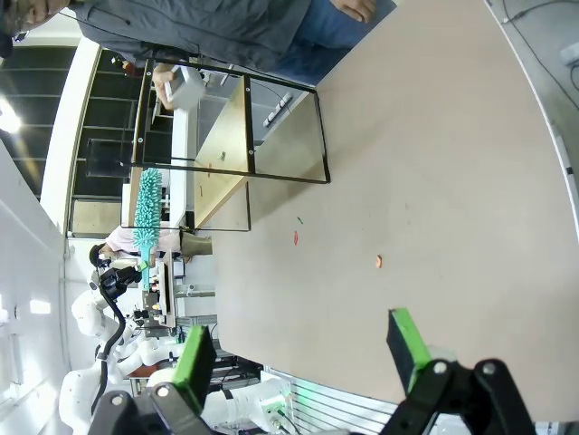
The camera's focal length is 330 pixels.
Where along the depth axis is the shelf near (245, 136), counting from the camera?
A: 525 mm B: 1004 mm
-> A: 525 mm
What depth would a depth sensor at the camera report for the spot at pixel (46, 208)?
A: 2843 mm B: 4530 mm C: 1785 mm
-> B: 4530 mm
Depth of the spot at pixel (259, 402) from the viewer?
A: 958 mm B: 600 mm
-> A: 958 mm
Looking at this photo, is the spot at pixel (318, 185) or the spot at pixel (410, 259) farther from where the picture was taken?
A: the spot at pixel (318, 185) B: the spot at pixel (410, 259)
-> A: the spot at pixel (318, 185)
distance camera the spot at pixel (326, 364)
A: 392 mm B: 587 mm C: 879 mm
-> B: 587 mm
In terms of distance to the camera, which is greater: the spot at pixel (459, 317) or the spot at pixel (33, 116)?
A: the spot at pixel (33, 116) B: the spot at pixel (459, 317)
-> A: the spot at pixel (33, 116)
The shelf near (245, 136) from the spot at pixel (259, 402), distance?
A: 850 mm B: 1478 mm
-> A: 850 mm
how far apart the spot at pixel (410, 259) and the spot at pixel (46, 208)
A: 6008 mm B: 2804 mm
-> A: 6008 mm
